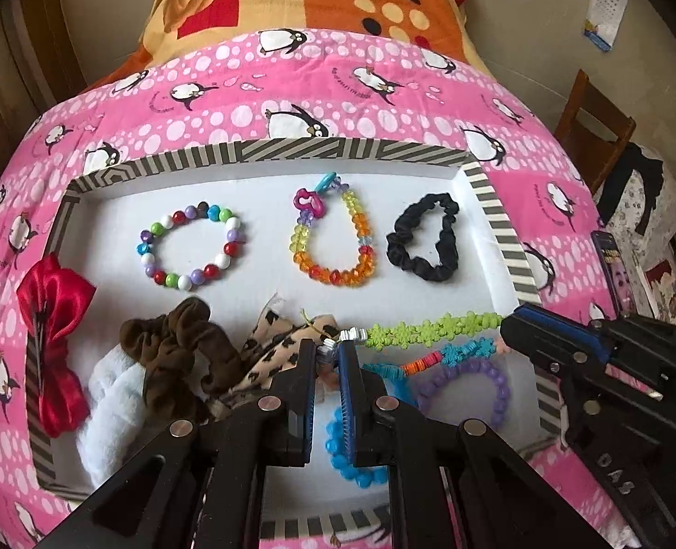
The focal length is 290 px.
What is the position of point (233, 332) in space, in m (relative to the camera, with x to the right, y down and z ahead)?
(-0.060, 0.033, 0.154)

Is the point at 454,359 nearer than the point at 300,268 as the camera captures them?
Yes

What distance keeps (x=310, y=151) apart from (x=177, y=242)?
4.36 inches

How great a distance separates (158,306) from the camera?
0.151m

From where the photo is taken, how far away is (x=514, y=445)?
14.4 cm

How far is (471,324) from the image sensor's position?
0.137 m

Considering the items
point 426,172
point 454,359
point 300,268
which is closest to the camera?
point 454,359

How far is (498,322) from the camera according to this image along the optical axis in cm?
13.6

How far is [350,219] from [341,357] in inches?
4.30

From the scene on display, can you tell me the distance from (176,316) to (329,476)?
117mm

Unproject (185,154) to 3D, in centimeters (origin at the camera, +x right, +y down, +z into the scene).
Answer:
(-10.4, -8.4, 16.5)

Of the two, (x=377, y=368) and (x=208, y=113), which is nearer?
(x=377, y=368)

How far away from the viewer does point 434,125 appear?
24.6 cm

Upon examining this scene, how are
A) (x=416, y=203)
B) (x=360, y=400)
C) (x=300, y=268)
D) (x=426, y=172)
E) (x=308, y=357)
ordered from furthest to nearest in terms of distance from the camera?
(x=426, y=172), (x=416, y=203), (x=300, y=268), (x=308, y=357), (x=360, y=400)

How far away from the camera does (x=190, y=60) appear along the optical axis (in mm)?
224

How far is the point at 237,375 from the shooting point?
0.124 meters

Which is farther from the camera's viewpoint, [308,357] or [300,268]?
[300,268]

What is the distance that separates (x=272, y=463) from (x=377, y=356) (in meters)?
0.103

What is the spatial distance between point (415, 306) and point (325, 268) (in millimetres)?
62

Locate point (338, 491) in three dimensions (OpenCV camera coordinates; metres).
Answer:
(0.002, 0.120, 0.125)

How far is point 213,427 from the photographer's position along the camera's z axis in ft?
0.231

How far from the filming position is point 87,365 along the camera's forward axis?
0.125 metres

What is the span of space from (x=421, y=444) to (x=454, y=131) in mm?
284
